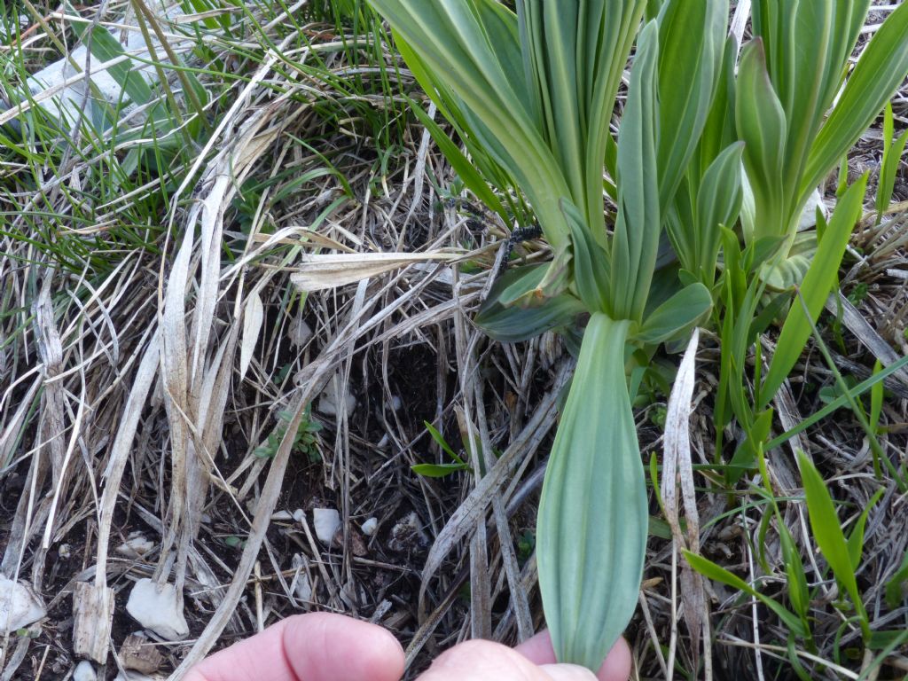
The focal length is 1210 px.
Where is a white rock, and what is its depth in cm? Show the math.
Pixel: (158, 609)
Edges: (135, 585), (185, 637)
Apparent size = sqrt((185 - 135)^2 + (637 - 585)^2) = 72 px
True size: about 2.3 cm
Distance = focal length * true size / apparent size = 1210 * 2.3 / 72 = 38.7 cm
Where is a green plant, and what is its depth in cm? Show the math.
Pixel: (299, 442)
Edges: (254, 450), (320, 429)
Apparent size = sqrt((320 - 254)^2 + (450 - 429)^2) = 69 px
True size: about 2.3 cm
Distance = focal length * true size / apparent size = 1210 * 2.3 / 69 = 40.3 cm
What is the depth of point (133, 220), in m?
0.436
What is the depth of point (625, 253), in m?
0.319
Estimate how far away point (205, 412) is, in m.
0.390
